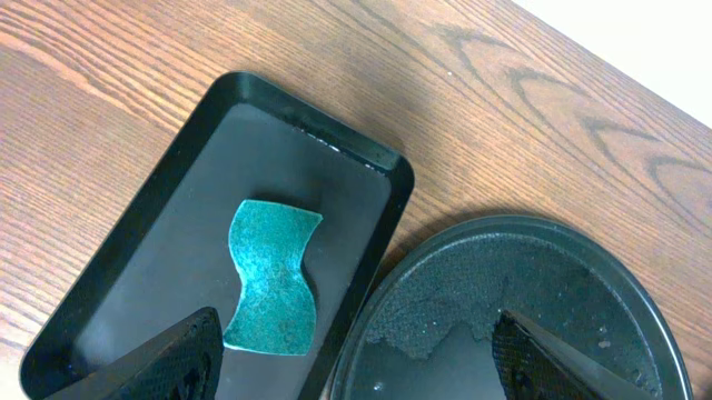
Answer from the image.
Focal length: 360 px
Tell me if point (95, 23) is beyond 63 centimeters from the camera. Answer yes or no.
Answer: no
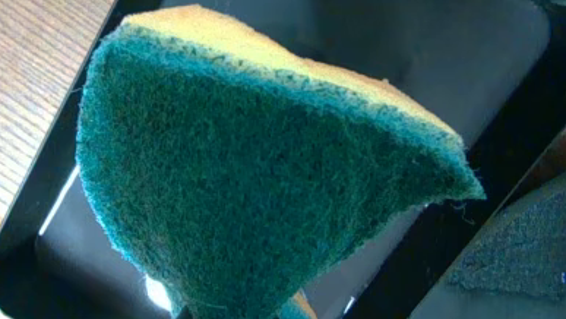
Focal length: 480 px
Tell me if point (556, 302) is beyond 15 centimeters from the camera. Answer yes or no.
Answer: yes
